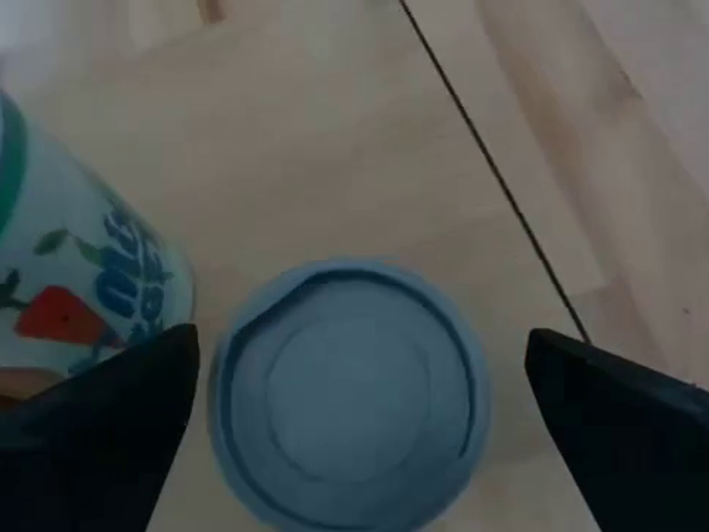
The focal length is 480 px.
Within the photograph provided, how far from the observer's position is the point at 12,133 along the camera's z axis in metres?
0.081

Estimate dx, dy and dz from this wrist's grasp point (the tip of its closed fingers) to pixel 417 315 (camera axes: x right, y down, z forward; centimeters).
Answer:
(1.0, -0.8, 0.7)

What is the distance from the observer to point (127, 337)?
0.117 m

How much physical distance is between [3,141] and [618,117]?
22.8cm

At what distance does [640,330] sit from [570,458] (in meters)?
0.109

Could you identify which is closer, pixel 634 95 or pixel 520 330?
pixel 520 330

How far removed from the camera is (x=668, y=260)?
0.190 metres

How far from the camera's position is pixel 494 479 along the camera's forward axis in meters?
0.167

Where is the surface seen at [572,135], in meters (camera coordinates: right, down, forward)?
(0.095, -0.057, 0.214)

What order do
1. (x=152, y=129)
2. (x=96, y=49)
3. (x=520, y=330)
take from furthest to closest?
(x=96, y=49), (x=152, y=129), (x=520, y=330)

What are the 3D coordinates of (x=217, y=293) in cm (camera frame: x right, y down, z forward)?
(-4.4, 0.9, 15.2)

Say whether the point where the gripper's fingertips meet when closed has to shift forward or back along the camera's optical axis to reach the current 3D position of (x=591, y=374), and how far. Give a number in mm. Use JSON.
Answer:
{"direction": "back", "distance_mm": 22}

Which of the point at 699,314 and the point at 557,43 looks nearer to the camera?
the point at 699,314

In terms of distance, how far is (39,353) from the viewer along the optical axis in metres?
0.095

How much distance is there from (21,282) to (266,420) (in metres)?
0.060

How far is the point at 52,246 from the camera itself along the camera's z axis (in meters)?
0.088

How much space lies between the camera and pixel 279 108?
17.7cm

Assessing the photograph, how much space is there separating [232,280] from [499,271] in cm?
8.4

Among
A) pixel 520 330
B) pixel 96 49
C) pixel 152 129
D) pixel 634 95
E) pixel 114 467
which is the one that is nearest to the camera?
pixel 114 467

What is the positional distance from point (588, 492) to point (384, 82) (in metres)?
0.143

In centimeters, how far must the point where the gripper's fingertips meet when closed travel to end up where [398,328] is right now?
1.0

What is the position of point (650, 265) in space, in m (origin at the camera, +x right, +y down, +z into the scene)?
(0.115, 0.000, 0.190)

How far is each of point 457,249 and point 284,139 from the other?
7.3 centimetres

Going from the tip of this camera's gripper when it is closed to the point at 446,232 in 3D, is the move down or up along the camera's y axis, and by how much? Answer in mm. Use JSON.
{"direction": "up", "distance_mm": 31}

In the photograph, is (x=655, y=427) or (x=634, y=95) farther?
(x=634, y=95)

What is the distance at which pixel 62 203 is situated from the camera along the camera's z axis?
9.1 cm

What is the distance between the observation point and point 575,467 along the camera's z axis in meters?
0.093
